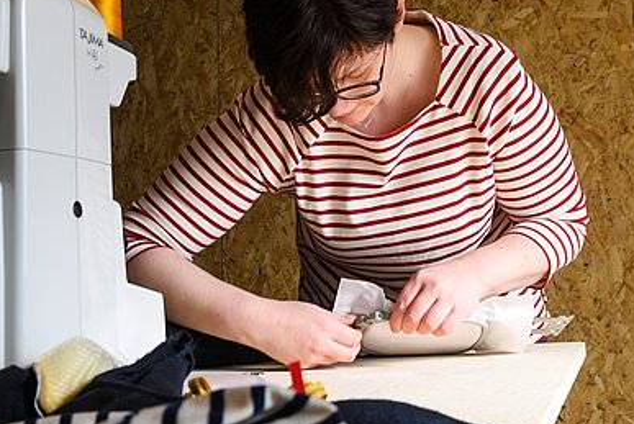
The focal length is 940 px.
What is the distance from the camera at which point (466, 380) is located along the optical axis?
1.04 metres

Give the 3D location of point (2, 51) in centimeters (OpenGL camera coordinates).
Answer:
(-30, 15, -86)

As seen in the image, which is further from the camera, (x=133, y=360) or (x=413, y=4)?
(x=413, y=4)

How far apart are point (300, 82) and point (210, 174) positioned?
317 mm

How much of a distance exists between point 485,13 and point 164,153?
4.01 ft

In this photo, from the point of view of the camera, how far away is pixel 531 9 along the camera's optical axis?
3.04 metres

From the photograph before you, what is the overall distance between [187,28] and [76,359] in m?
2.70

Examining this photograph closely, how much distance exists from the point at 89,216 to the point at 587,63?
2.33 m

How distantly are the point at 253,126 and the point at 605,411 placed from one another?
1845 millimetres

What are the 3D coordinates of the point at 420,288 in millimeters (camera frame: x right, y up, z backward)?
(133, -100, -1251)

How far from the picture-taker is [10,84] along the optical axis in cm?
87

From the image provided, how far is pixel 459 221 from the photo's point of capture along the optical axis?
1.54 m

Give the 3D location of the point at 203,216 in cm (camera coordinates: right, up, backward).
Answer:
(-18, -1, -152)

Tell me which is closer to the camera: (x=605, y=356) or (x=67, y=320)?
(x=67, y=320)

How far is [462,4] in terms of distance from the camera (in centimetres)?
313

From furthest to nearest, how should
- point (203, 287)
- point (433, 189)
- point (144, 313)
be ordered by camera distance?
point (433, 189) > point (203, 287) > point (144, 313)

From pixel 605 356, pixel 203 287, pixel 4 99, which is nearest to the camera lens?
pixel 4 99

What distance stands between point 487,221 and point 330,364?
19.4 inches

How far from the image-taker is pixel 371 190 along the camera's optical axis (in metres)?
1.55

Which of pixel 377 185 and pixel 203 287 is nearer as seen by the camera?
pixel 203 287

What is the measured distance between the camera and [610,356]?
293cm

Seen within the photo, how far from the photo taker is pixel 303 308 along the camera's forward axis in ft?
3.99

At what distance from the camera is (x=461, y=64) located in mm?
1479
